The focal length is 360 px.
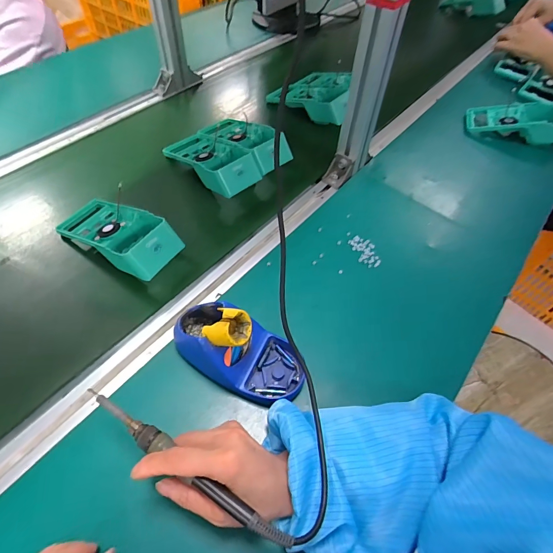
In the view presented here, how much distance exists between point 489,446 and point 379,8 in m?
0.486

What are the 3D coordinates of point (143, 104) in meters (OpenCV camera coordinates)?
(-0.280, -0.362, 0.748)

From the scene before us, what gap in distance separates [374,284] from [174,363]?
296 millimetres

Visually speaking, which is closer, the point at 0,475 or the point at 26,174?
the point at 0,475

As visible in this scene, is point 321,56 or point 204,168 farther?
point 321,56

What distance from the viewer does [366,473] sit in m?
0.323

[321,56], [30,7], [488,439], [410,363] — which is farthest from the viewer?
[321,56]

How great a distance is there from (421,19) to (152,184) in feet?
5.087

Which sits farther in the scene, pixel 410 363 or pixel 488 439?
pixel 410 363

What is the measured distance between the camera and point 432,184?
0.640 meters

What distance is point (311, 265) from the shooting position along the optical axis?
0.519 m

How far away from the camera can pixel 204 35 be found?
37.20 inches

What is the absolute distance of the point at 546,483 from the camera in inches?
9.24

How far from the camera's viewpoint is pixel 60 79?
852mm

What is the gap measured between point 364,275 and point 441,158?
1.059ft

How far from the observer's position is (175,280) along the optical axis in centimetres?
49.6

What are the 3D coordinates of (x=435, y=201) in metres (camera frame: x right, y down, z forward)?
(0.274, -0.130, 0.616)

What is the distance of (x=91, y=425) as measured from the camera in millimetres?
376

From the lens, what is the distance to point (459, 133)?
0.711 meters

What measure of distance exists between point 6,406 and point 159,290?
20.7 cm

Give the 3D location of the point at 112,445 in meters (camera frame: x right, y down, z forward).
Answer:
(-0.168, 0.173, 0.365)

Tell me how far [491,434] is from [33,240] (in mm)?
613

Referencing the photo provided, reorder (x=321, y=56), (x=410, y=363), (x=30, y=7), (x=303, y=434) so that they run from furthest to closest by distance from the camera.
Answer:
(x=321, y=56), (x=30, y=7), (x=410, y=363), (x=303, y=434)
